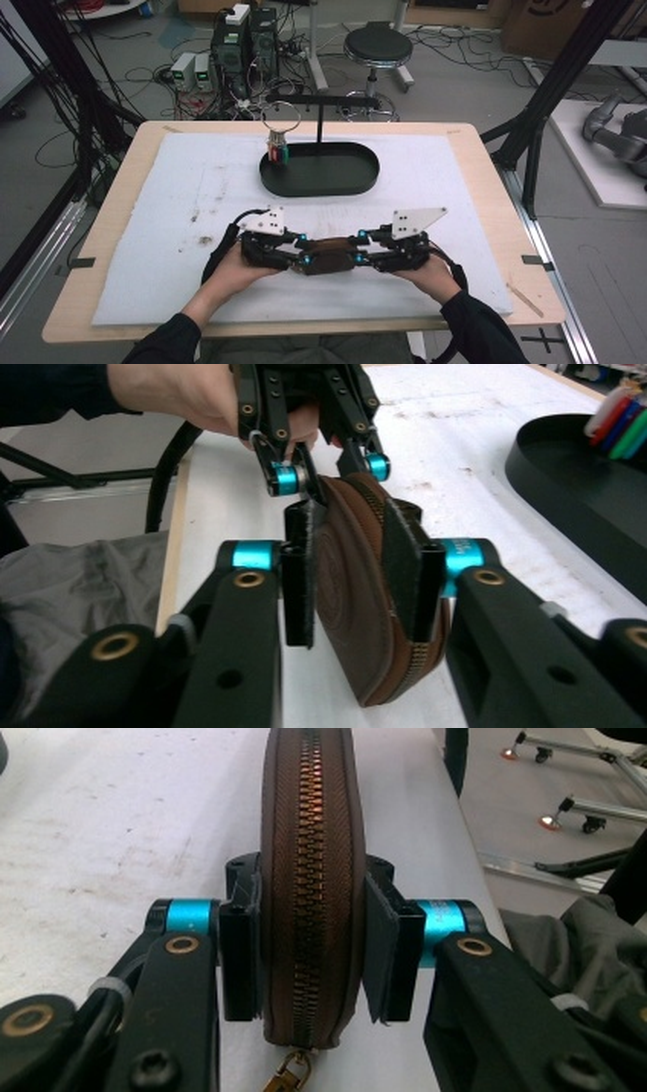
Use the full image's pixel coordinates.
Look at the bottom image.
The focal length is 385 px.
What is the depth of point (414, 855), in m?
0.222
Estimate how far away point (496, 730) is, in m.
2.293
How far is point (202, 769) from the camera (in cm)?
25.8
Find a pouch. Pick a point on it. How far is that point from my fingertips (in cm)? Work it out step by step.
Where the fingertips would meet: pixel (304, 907), depth ≈ 11.4 cm
Pouch: pixel (308, 882), depth ≈ 8.9 cm
Forward = object depth - fingertip depth = 8.9 - 11.4 = -2.5 cm
Right of the fingertips ≈ -0.1 cm
Down from the fingertips ≈ -0.7 cm
Distance = √(forward² + right² + down²) = √((-2.5)² + (-0.1)² + (-0.7)²) = 2.6 cm
